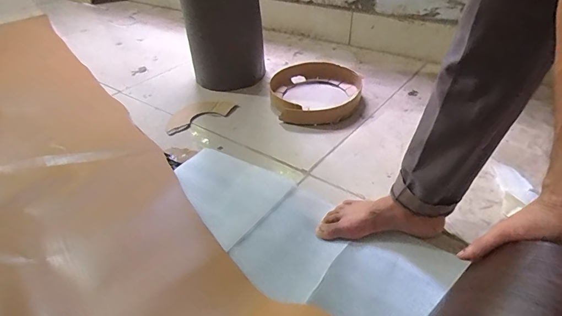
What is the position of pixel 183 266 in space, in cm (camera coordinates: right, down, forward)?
(-17.9, 19.9, 67.1)

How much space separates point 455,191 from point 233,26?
3.274 feet

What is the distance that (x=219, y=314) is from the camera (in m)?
0.587

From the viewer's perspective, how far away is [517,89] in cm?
51.1

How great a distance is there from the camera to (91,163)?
924 millimetres

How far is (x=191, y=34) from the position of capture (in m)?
1.249

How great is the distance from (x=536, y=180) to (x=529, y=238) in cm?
53.6

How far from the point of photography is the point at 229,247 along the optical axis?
0.703m

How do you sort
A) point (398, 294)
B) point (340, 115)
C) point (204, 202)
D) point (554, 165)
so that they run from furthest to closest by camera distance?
point (340, 115)
point (204, 202)
point (398, 294)
point (554, 165)

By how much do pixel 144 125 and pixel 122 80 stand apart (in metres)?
0.411

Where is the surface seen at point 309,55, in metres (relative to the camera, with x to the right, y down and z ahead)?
(0.122, -0.434, 1.552)

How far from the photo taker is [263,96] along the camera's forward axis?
1.234m

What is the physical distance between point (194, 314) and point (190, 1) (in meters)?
0.973

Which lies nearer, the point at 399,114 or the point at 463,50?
the point at 463,50

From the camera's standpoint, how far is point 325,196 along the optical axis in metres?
0.816

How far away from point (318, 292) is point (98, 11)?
230.1cm

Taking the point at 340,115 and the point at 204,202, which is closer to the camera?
the point at 204,202

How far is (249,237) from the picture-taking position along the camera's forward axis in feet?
2.376

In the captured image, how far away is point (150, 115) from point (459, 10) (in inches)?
44.09

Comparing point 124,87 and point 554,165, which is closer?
point 554,165

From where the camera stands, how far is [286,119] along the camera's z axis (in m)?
1.059

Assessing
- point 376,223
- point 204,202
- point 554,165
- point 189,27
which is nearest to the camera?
point 554,165

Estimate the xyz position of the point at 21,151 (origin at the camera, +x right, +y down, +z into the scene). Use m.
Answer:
(-0.856, -0.021, 1.214)
